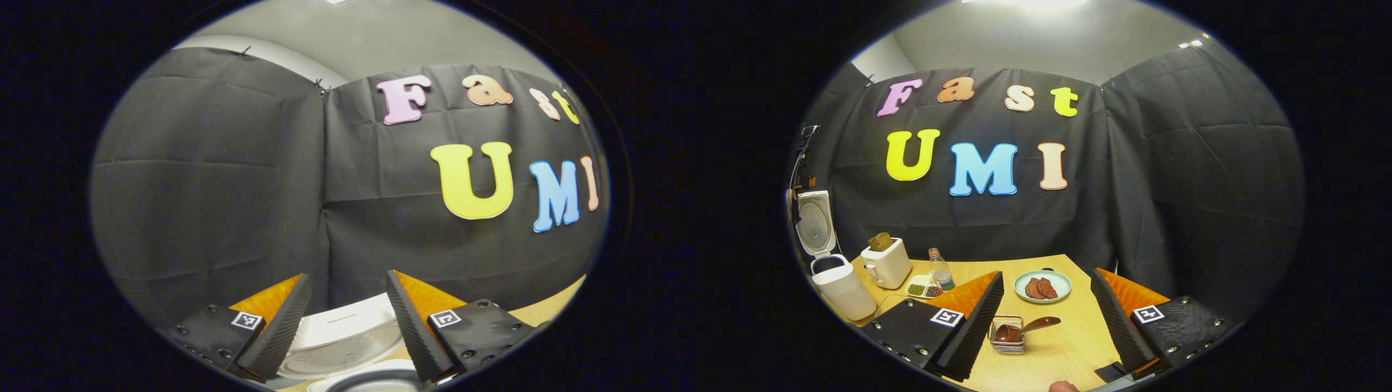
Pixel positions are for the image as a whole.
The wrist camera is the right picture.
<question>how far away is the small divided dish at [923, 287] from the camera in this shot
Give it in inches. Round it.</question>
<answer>Measured from the camera, the small divided dish at [923, 287] is 17 in away.</answer>
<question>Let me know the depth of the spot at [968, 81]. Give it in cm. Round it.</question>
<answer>The distance between the lens and the spot at [968, 81] is 79 cm.</answer>
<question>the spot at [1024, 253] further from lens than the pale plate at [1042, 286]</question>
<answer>yes</answer>
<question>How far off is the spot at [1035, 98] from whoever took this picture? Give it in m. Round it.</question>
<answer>The spot at [1035, 98] has a depth from the camera of 0.95 m.</answer>
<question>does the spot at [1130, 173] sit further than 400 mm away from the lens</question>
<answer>yes</answer>
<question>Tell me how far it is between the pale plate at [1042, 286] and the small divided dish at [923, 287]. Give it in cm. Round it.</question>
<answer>The pale plate at [1042, 286] and the small divided dish at [923, 287] are 44 cm apart.</answer>
